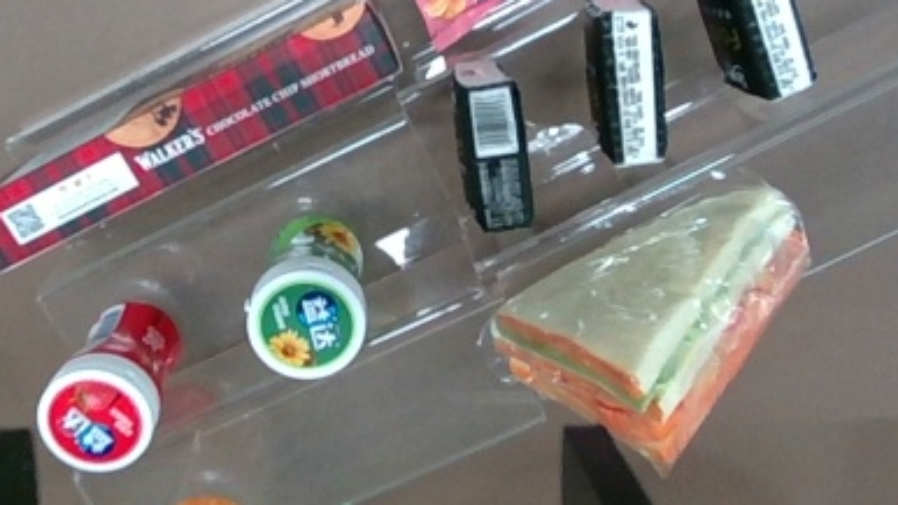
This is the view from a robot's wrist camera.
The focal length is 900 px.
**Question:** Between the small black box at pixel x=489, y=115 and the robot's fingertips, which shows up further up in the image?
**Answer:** The small black box at pixel x=489, y=115.

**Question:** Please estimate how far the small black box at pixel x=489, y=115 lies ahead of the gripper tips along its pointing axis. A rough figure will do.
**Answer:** 26 cm.

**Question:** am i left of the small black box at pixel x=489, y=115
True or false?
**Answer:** True.

